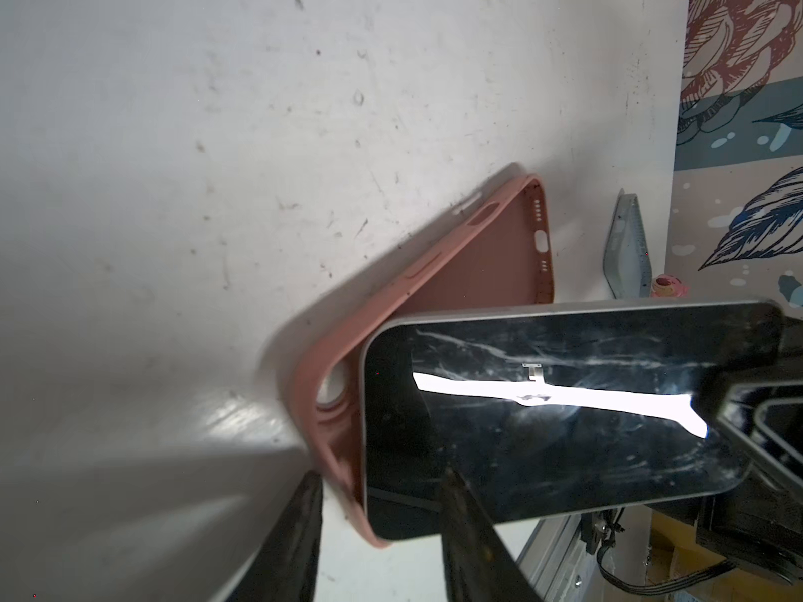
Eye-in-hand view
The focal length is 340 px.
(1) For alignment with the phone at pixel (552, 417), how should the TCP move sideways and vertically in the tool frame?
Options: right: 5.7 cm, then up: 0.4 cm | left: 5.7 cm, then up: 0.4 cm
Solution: right: 5.7 cm, then up: 0.4 cm
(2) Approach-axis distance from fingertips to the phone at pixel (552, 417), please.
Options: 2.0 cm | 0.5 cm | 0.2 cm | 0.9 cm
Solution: 2.0 cm
